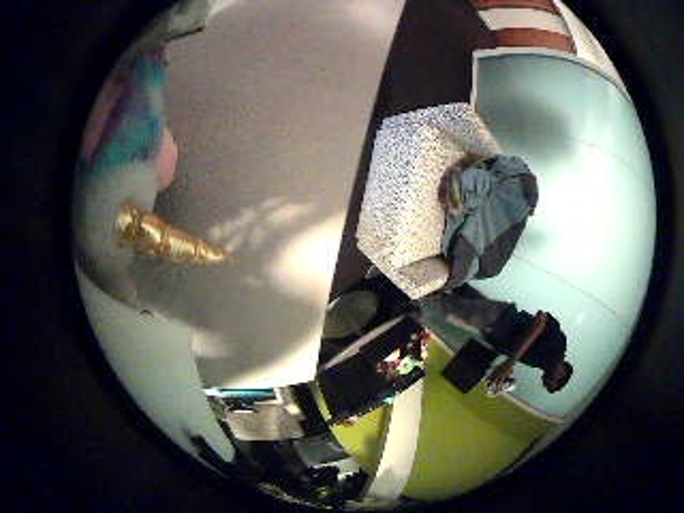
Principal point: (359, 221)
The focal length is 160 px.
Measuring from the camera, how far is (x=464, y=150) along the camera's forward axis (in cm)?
72.8

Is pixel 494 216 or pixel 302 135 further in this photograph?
pixel 494 216

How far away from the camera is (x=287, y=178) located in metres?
0.099

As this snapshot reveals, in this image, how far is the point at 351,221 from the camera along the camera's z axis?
102.8 cm

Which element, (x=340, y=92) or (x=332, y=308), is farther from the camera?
(x=332, y=308)

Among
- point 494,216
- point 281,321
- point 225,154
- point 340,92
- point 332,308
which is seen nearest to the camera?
point 225,154

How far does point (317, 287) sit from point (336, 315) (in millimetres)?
1350

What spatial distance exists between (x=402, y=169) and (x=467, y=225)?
1.565 feet

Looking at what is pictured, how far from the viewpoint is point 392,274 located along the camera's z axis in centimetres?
72.8

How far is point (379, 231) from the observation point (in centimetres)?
80.3

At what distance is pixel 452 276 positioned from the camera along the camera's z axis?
72.7 cm

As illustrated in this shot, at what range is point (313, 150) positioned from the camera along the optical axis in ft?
0.333

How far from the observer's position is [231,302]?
99 millimetres

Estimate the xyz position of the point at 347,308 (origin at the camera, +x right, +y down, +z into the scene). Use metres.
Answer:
(-0.127, 0.786, 1.272)

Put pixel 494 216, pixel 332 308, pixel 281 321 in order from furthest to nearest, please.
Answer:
pixel 332 308
pixel 494 216
pixel 281 321

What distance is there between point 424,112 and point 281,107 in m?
0.697

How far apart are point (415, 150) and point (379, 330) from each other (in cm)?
94.5

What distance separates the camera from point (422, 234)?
2.407 feet

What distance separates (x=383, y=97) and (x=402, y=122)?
0.373 metres

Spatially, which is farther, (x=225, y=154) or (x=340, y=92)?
(x=340, y=92)

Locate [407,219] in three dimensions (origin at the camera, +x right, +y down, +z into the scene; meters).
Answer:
(0.189, 0.002, 0.653)

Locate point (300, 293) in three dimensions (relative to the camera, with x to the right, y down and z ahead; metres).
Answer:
(-0.056, 0.068, 0.131)

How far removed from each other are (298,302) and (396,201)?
0.622 metres
